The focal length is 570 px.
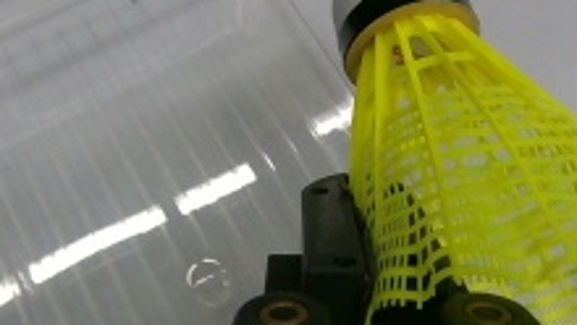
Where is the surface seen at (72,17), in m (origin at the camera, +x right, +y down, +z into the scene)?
(-0.081, -0.054, 0.218)

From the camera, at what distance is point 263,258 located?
0.607 feet

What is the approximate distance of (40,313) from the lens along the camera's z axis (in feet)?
0.590

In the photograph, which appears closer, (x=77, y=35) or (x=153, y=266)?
(x=153, y=266)

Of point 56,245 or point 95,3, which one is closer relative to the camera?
point 56,245

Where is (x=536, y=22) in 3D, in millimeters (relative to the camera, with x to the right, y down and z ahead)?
(93, -52, 215)

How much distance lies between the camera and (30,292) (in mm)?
182

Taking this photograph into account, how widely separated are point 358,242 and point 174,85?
135mm

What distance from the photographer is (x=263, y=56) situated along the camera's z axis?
21.1 cm

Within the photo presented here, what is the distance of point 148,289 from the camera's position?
18.2 centimetres

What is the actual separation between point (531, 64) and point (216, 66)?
0.115 m

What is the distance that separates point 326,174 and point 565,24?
10.8 centimetres

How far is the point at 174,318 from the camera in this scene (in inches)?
7.03

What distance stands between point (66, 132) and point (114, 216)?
0.036 meters

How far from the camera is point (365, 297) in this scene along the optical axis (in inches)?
3.22

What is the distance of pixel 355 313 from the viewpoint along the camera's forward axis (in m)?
0.081

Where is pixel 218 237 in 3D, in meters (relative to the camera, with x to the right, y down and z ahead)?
(-0.023, 0.025, 0.188)

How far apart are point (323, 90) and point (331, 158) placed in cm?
2.6

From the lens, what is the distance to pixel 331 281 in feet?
0.266

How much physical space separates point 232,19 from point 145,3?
3.4 centimetres

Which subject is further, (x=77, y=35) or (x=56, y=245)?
(x=77, y=35)
